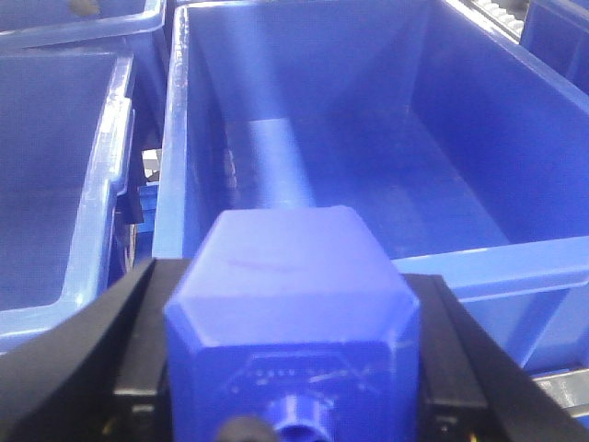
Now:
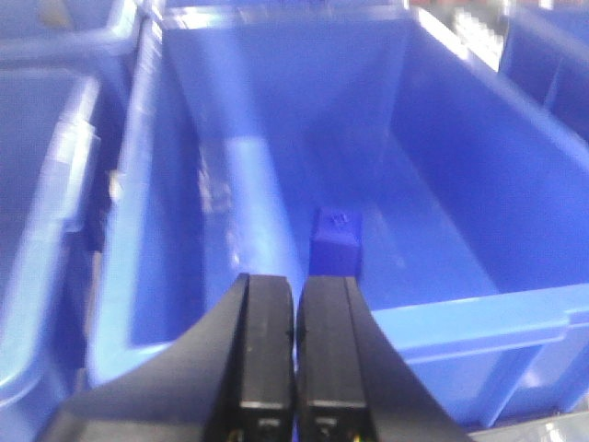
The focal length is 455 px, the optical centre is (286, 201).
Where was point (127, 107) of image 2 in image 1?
[160, 84]
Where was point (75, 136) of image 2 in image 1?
[115, 110]
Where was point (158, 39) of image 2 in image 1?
[185, 19]
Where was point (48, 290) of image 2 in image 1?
[104, 243]
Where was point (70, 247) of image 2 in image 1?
[116, 212]
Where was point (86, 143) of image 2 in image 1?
[125, 116]
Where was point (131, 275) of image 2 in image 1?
[179, 229]
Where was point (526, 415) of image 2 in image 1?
[549, 370]
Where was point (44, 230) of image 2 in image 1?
[96, 192]
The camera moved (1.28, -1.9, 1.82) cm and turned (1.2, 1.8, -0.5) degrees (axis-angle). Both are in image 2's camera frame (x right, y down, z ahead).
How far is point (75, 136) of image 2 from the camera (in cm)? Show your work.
Same point in image 1: (115, 110)
Lens distortion: small
With the camera's turn undone = (115, 110) rotated by (-1.2, -1.8, 0.5) degrees = (100, 117)
Shift in x = 100 − 75 = 25 px
Pixels from centre = 100 − 286 = -186 px
Depth = (focal length × move right − pixels from centre × move ahead) / shift = (455 × 1.28 − (-186) × 1.82) / 25 = (582.4 − (-338.52)) / 25 = 920.92 / 25 = 36.8 cm
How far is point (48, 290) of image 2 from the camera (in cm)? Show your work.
Same point in image 1: (104, 243)
Lens distortion: small
With the camera's turn undone = (104, 243) rotated by (-1.2, -1.8, 0.5) degrees = (86, 252)
Shift in x = 86 − 48 = 38 px
Pixels from centre = 86 − 286 = -200 px
Depth = (focal length × move right − pixels from centre × move ahead) / shift = (455 × 1.28 − (-200) × 1.82) / 38 = (582.4 − (-364)) / 38 = 946.4 / 38 = 24.9 cm
